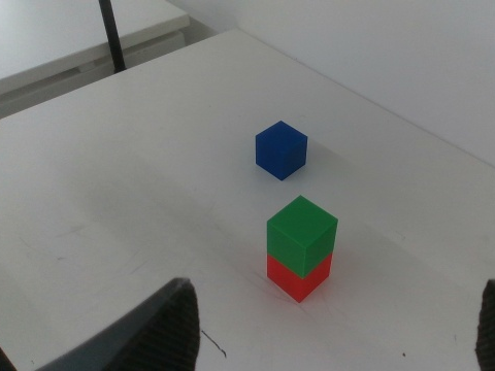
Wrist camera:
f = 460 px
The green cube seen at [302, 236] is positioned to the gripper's left.
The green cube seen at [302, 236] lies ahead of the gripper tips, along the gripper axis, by 29.3 centimeters.
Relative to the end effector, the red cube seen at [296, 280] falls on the left.
